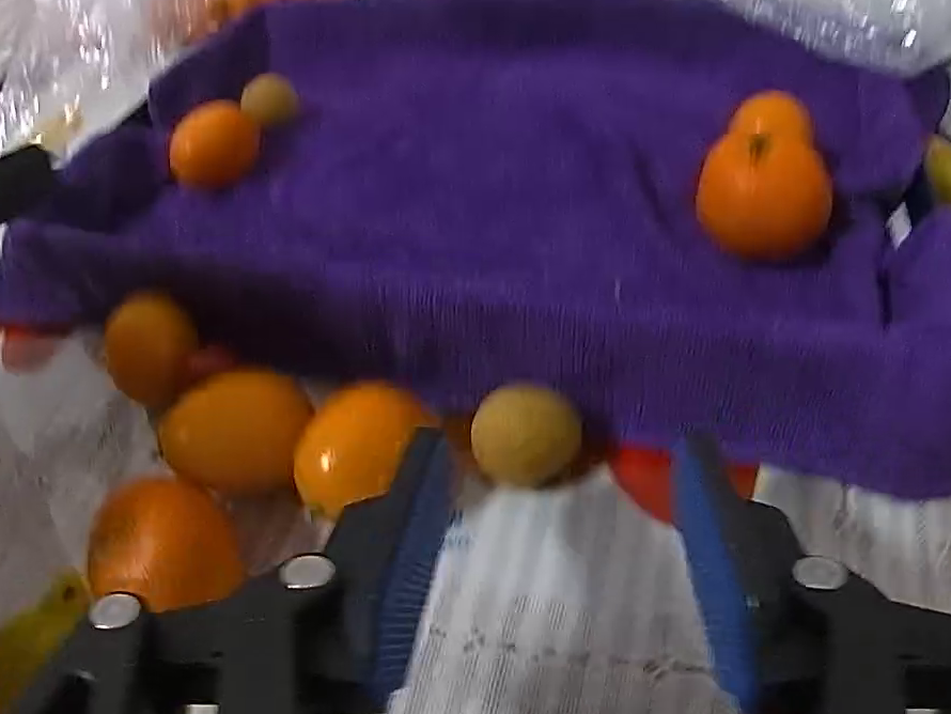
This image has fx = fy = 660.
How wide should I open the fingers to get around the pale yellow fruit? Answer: 2.6 centimeters
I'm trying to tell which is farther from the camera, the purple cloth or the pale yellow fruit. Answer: The purple cloth
